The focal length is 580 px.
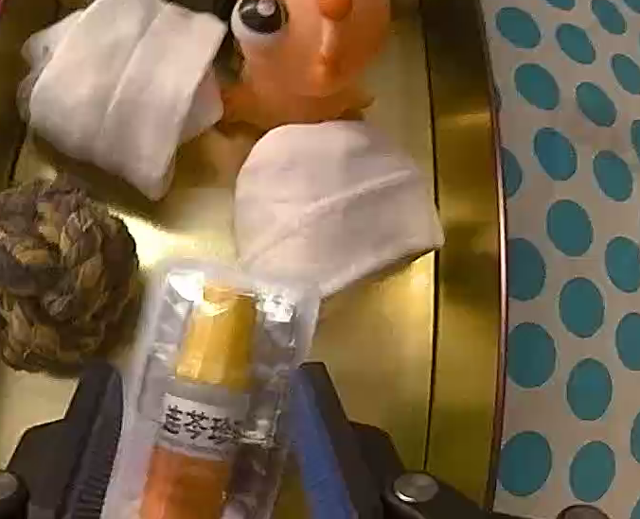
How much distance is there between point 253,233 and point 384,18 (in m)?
0.073

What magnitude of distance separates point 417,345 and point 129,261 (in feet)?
0.331

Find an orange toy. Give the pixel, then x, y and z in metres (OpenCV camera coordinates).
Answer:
(312,30), at (0.000, -0.059, 0.142)

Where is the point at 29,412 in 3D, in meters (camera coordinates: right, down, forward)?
(-0.090, 0.051, 0.164)

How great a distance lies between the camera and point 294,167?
0.155 m

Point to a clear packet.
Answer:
[213,419]

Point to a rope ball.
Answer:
(43,276)

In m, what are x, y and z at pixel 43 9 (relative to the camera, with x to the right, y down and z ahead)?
(-0.096, -0.089, 0.176)

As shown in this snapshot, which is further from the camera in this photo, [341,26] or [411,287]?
[411,287]

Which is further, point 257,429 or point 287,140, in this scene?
point 287,140

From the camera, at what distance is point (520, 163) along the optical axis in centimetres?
22.9

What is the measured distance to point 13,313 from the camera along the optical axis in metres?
0.125

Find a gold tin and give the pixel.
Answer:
[465,97]

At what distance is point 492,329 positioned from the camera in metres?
0.154

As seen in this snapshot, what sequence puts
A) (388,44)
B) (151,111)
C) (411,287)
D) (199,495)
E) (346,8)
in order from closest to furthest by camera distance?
(199,495) → (346,8) → (151,111) → (411,287) → (388,44)

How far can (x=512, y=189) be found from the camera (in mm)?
225

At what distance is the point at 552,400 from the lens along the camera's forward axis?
0.206 meters

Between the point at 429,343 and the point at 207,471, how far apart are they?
10.7cm

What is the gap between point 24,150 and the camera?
18.1cm

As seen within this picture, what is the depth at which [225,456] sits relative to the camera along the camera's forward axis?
11.0cm

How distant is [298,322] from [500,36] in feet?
0.612
